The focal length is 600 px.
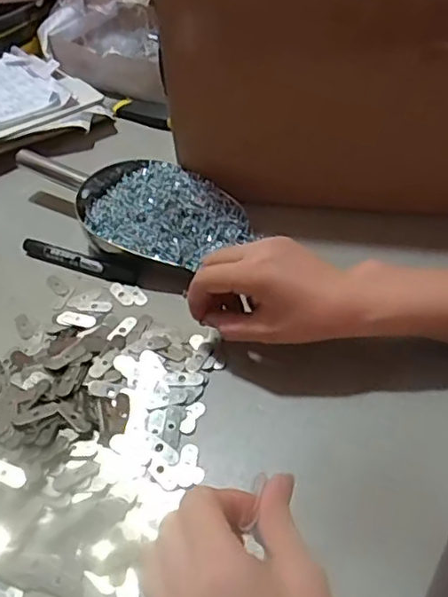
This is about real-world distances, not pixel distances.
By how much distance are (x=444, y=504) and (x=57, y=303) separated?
356mm

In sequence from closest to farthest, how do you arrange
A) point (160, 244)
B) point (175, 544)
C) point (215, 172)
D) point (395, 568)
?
point (175, 544), point (395, 568), point (160, 244), point (215, 172)

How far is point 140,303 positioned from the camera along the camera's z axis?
53.9cm

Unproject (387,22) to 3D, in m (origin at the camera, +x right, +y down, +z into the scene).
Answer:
(0.130, -0.219, 0.461)

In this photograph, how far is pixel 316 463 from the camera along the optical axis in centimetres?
41.9

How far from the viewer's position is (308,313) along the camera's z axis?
42.9 cm

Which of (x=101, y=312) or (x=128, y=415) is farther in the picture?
(x=101, y=312)

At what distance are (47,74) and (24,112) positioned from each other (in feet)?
0.341

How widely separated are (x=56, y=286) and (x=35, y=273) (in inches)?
1.37

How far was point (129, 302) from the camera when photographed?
0.542 m

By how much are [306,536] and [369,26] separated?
0.381 meters

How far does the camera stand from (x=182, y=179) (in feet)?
1.948

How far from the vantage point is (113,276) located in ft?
1.831

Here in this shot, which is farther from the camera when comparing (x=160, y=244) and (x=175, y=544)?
(x=160, y=244)

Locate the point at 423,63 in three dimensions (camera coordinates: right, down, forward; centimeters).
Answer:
(16.4, -19.4, 48.1)

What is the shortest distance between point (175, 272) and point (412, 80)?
263mm

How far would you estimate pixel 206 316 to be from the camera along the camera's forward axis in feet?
1.557

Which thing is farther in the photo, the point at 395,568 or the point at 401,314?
the point at 401,314

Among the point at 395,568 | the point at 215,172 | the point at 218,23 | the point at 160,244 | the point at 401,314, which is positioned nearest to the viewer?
the point at 395,568

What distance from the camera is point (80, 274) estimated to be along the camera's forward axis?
57.1 centimetres

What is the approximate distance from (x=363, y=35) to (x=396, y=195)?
170 mm

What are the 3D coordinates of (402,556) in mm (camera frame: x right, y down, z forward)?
(108, 155, 374)

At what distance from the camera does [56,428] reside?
43.2 centimetres
